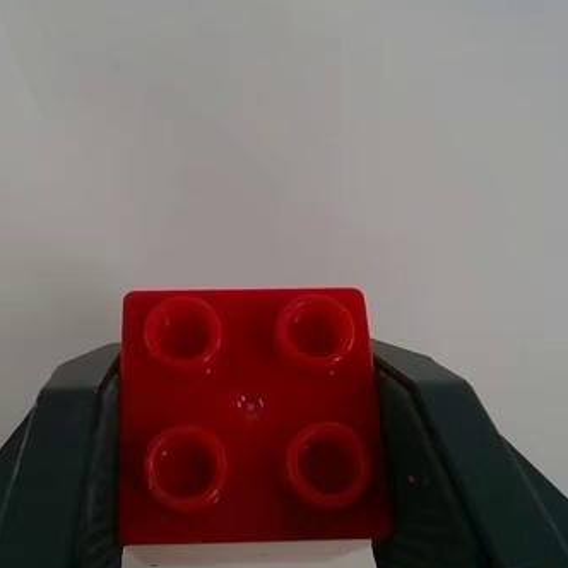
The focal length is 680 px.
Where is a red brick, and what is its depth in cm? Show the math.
Location: (247, 416)
Opposite edges: (120, 418), (379, 415)
Span in pixels = sqrt((379 - 120)**2 + (418 - 415)**2) = 259 px
Real span ~ 3.1 cm
Distance = focal length * real span / span in pixels = 680 * 3.1 / 259 = 8.1 cm
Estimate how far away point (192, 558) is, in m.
0.09
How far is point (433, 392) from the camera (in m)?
0.07
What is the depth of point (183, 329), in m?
0.09
